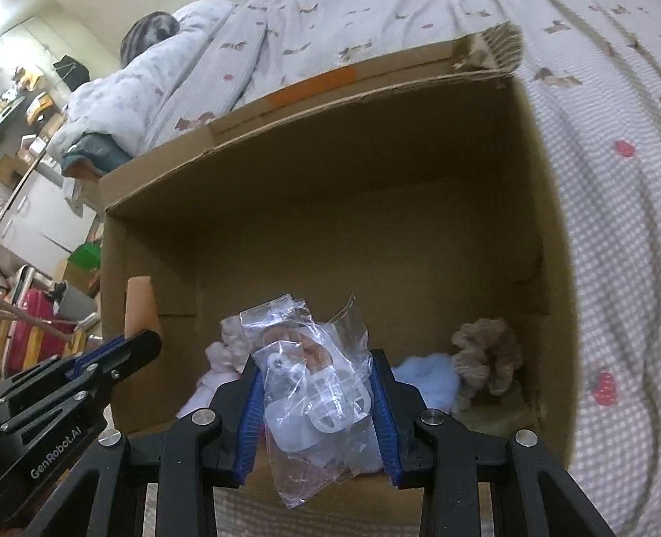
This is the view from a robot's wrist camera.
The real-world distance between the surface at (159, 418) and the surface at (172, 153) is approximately twenty-five centimetres.
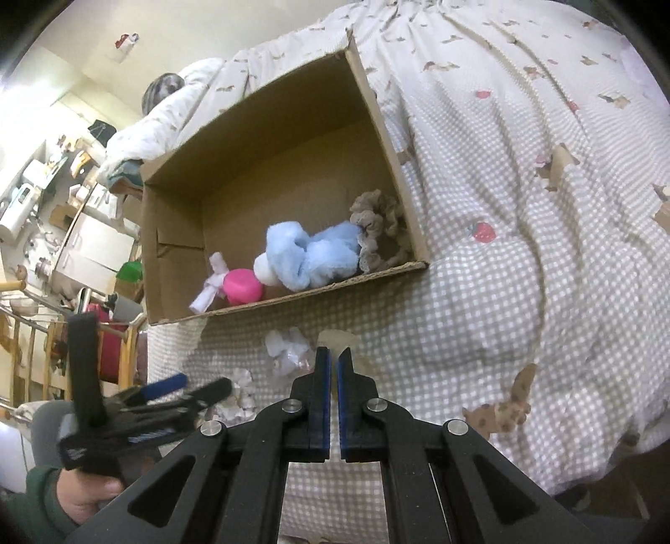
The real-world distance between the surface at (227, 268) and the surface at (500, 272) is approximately twenty-eight centimetres.
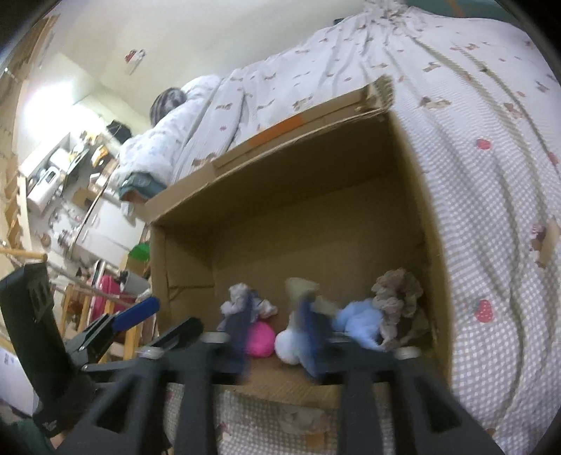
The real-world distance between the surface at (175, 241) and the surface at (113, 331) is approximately fifteen centimetres.
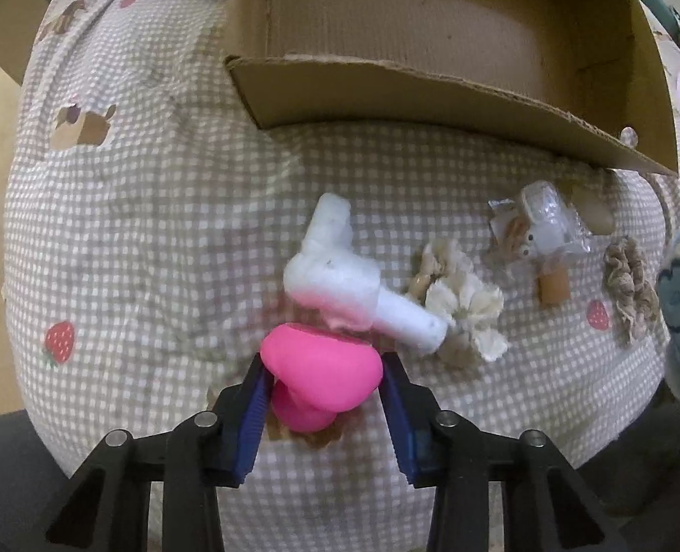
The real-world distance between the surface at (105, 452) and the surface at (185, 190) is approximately eleven centimetres.
